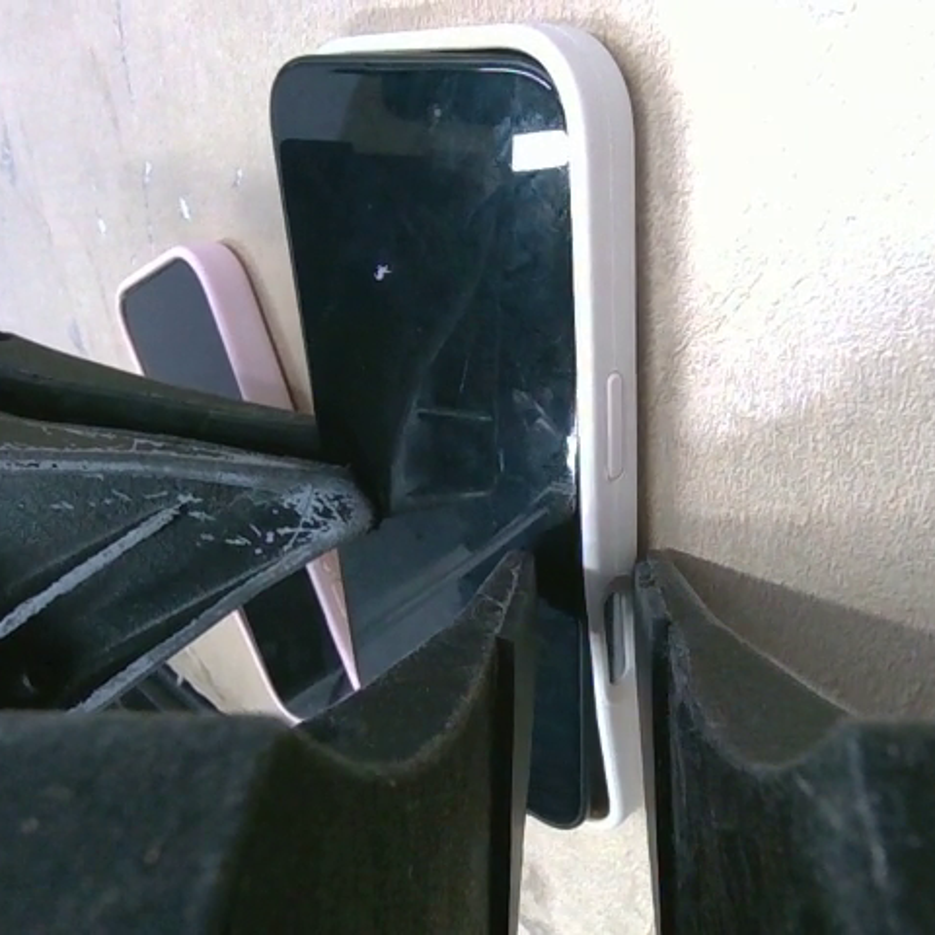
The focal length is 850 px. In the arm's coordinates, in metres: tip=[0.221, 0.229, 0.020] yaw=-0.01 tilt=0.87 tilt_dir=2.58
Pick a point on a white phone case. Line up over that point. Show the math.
White phone case: pixel (604, 254)
Spot straight below the gripper: (585, 567)
Gap right in the image ≈ 0.004 m
Gap up in the image ≈ 0.056 m
Image right, in the arm's axes = (cos(yaw), sin(yaw)) = (cos(-0.01), sin(-0.01)) = (1.000, -0.010)
Image up, in the arm's axes = (-sin(yaw), cos(yaw)) = (0.010, 1.000)
Move = gap right × image right + gap up × image up = 0.004 × (1.000, -0.010) + 0.056 × (0.010, 1.000) = (0.005, 0.056) m
Target = tip + move = (0.221, 0.229) + (0.005, 0.056) = (0.226, 0.285) m
Distance to move = √(0.005² + 0.056²) = 0.056 m
Lined up before the move (within 0.02 m)? 0.056 ≥ 0.02, so no
